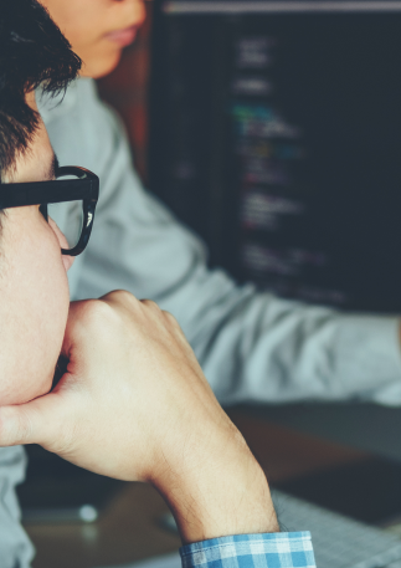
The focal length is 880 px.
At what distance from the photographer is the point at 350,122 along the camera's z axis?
1.07 m

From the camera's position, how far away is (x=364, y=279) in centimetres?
109

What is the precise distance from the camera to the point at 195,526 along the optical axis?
2.12 ft

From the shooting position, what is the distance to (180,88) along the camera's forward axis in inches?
48.5

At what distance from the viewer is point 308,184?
112 centimetres

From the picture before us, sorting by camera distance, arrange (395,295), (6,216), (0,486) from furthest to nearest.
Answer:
(395,295) → (0,486) → (6,216)

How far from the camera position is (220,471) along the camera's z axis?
2.16 feet

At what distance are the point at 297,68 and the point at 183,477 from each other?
63 centimetres

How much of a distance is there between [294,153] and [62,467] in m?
0.53

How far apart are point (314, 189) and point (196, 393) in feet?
1.65

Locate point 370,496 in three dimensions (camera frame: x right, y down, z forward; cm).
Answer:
(23, 28, 117)

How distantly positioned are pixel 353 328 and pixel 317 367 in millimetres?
68

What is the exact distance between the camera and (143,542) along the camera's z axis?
1079mm

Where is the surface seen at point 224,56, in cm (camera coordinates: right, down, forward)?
(3, -31, 118)

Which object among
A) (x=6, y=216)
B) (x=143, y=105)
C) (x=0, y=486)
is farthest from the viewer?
(x=143, y=105)

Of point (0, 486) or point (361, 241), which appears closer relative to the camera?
point (0, 486)

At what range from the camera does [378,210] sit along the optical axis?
3.49 ft

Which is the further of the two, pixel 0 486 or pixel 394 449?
pixel 394 449

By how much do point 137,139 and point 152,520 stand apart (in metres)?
0.90

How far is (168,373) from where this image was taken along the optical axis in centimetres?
67

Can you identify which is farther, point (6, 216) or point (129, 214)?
point (129, 214)

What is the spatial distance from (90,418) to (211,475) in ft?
0.33

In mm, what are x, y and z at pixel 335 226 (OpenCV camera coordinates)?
(170, -72, 1105)
